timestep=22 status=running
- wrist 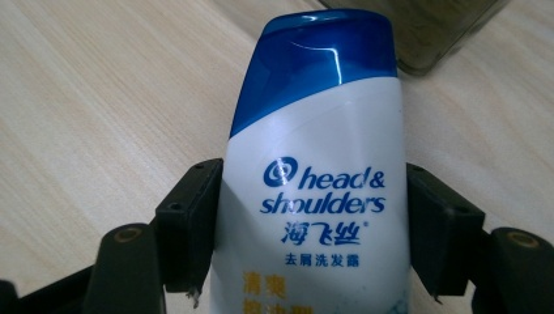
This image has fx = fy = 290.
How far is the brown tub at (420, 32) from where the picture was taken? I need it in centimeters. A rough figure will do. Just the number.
9

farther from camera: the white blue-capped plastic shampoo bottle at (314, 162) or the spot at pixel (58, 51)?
spot at pixel (58, 51)

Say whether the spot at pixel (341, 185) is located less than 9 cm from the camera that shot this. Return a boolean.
true

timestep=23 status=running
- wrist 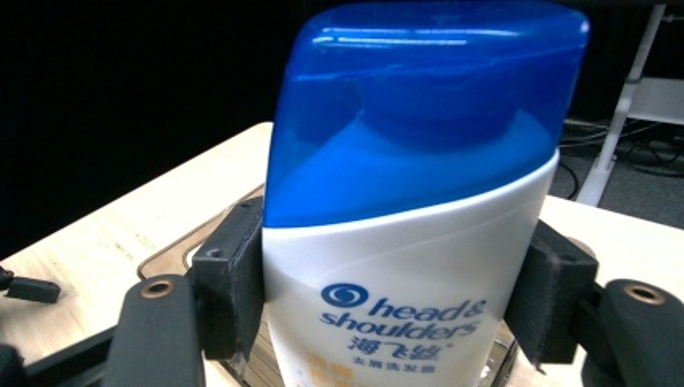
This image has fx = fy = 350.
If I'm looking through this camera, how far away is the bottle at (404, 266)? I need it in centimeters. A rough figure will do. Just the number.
6

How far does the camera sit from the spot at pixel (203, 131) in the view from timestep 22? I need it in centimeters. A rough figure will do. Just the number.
12

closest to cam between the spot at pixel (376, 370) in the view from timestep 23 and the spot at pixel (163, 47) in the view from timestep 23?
spot at pixel (376, 370) in the view from timestep 23

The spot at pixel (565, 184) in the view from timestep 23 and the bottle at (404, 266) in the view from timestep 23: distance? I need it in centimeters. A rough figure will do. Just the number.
171

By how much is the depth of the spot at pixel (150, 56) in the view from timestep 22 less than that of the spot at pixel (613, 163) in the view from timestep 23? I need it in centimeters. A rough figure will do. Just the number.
133

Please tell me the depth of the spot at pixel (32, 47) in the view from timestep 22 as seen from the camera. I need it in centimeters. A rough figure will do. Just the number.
14

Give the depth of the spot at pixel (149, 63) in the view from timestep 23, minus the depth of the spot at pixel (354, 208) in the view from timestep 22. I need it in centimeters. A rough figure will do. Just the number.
75

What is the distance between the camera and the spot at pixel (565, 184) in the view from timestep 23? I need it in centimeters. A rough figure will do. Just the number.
149

